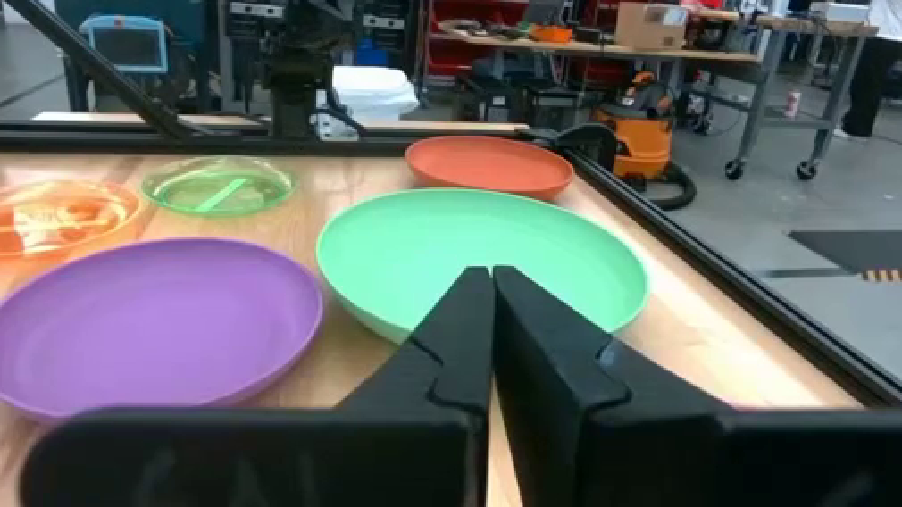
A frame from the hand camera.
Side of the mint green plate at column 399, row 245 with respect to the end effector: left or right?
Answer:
left
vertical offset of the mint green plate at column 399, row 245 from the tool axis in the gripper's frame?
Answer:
down by 6 in
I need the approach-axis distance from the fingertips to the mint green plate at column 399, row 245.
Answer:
approximately 14 in
